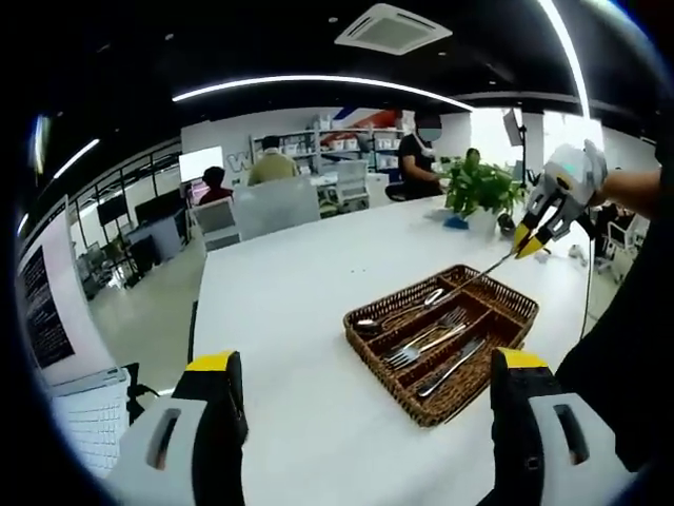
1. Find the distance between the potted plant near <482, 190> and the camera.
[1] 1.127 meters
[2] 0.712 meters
[2] 0.712 meters
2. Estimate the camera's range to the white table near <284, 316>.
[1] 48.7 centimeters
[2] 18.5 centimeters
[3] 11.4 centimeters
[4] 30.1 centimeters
[1] 48.7 centimeters
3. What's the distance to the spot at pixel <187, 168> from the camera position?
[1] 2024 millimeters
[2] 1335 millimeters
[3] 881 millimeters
[1] 2024 millimeters
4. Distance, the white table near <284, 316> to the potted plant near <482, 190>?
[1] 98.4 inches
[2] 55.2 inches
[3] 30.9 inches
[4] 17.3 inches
[3] 30.9 inches
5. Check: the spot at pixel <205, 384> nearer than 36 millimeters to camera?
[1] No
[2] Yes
[1] No
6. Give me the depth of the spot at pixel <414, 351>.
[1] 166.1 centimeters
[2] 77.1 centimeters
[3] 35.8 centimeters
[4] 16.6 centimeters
[3] 35.8 centimeters
